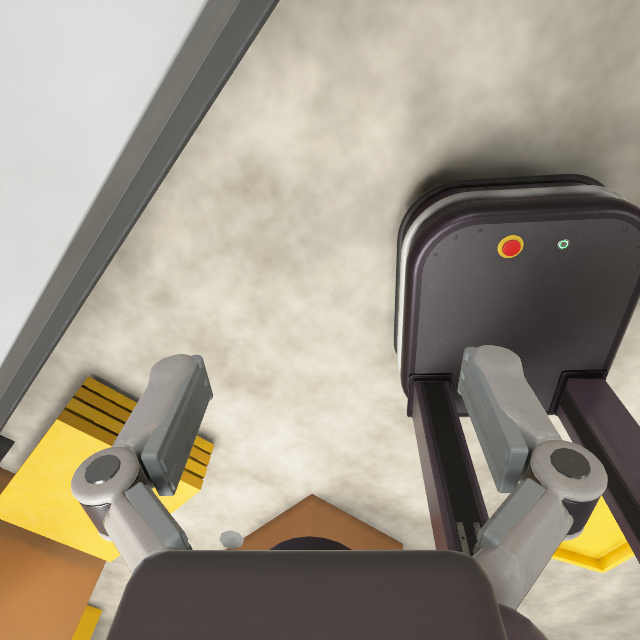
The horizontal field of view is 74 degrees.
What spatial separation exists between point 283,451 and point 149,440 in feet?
5.245

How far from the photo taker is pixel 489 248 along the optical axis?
0.821 m

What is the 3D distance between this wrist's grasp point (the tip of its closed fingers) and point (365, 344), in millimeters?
1197

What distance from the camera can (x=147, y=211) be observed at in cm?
109.4

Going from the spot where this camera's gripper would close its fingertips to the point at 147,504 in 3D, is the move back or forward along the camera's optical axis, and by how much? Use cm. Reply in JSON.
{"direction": "back", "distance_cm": 3.9}

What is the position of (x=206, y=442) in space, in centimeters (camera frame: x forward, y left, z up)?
(156.2, 41.8, -45.2)

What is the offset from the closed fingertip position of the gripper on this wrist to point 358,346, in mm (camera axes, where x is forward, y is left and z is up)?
(1194, -116, -68)

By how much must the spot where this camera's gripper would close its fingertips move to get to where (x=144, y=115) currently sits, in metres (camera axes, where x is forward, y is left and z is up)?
(0.058, 0.077, 0.100)

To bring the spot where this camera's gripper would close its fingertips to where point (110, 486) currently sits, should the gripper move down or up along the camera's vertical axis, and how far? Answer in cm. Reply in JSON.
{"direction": "down", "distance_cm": 1.9}

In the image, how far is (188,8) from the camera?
0.154m

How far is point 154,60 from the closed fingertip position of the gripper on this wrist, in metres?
0.140

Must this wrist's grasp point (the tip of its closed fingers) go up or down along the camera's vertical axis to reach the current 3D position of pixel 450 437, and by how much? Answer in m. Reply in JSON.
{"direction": "down", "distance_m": 0.225}

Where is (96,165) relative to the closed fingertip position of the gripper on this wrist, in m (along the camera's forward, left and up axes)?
(0.069, 0.103, 0.083)

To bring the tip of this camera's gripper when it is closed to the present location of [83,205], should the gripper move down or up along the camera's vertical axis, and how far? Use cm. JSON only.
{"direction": "up", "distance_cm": 6.8}

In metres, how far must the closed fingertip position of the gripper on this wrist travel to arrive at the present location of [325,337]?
1.180

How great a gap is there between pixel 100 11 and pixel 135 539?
0.588ft

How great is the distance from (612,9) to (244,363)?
4.035 ft

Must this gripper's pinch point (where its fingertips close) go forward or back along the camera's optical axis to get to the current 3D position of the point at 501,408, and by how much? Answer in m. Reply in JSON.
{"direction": "back", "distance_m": 0.025}

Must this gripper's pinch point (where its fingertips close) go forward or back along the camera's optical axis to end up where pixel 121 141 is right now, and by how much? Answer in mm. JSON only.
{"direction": "forward", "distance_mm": 62}

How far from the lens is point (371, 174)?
101.6 cm
